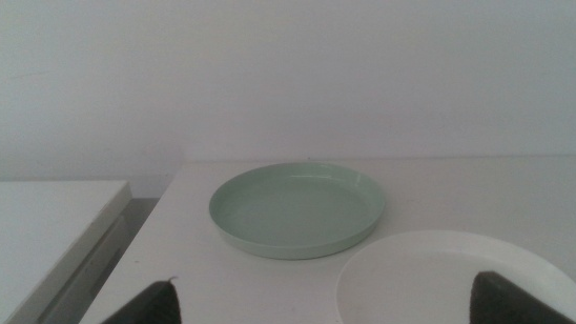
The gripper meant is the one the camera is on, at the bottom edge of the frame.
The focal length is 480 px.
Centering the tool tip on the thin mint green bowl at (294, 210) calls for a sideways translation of 0.02 meters to the left.
